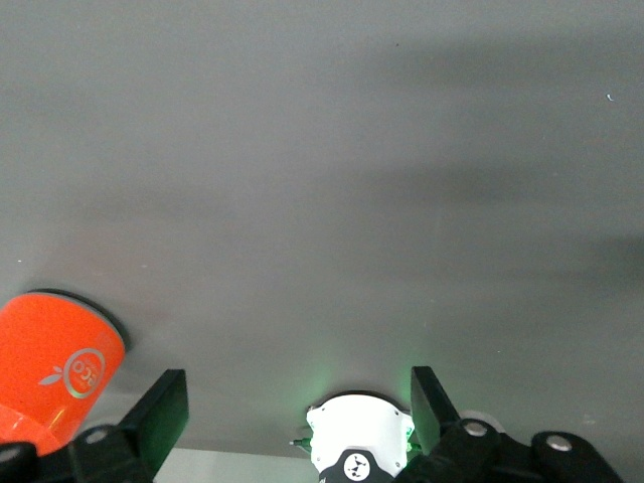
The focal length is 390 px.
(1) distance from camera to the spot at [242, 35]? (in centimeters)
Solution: Approximately 34.1 cm
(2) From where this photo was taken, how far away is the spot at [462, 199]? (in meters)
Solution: Approximately 0.412 m
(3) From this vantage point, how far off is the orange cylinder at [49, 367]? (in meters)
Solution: Approximately 0.497 m
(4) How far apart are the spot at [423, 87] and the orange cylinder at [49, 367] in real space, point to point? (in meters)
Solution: Approximately 0.554 m
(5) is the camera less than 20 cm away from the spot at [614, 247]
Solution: No
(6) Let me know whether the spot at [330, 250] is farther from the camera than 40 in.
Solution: No
